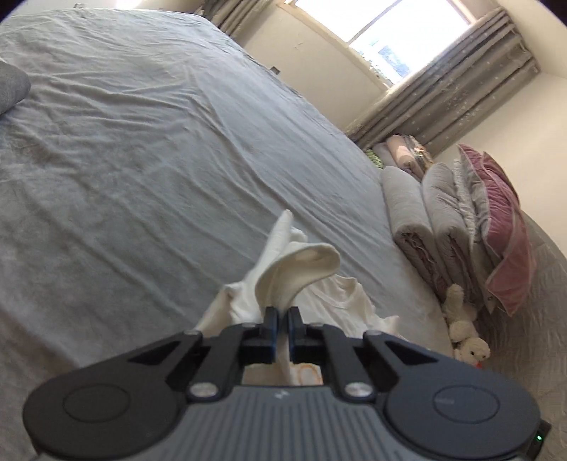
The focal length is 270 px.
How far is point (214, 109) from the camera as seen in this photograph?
505 mm

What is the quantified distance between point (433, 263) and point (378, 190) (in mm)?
423

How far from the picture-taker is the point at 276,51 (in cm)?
191.9

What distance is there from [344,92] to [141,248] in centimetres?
242.9

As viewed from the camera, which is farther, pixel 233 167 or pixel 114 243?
pixel 233 167

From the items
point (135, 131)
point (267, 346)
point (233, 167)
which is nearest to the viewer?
point (267, 346)

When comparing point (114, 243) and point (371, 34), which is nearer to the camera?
point (114, 243)

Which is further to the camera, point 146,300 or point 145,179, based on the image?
point 145,179

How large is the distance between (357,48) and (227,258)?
2.558 m

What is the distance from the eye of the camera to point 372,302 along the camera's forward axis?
512 mm

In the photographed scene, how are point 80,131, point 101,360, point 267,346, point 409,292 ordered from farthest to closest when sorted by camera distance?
1. point 409,292
2. point 80,131
3. point 101,360
4. point 267,346

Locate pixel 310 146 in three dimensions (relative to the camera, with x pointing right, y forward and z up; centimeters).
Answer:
(9.3, 80.5, 33.2)

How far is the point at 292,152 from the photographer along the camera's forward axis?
672 millimetres

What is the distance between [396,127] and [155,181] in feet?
7.724

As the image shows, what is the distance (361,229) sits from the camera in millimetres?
696

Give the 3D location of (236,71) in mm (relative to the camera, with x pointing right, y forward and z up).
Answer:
(-171, 820, 668)

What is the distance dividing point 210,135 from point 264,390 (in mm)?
481

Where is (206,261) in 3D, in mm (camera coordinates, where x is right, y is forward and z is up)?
(-87, 299, -13)

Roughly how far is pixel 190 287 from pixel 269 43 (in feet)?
8.221

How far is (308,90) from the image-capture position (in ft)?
6.960

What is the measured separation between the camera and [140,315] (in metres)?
0.210

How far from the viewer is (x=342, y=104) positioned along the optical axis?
7.022 ft

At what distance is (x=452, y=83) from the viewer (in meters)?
1.672
